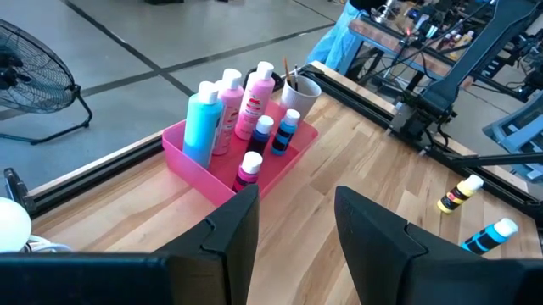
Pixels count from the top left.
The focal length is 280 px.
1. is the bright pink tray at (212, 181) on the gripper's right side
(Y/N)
N.
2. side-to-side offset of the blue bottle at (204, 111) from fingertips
Left: 10.8 cm.
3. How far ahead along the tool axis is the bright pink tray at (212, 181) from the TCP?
Roughly 27.3 cm.
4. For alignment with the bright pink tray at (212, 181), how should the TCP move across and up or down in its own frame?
Left: 10.1 cm and down: 12.2 cm.
